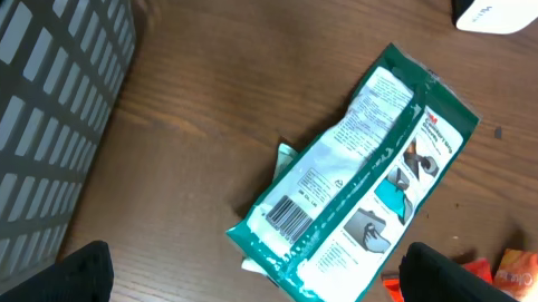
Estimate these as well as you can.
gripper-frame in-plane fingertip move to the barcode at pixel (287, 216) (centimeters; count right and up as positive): 3.1, -14.6
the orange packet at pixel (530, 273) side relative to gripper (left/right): right
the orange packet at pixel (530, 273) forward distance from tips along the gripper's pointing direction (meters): 0.185
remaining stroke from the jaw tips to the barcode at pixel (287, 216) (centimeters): 20.0
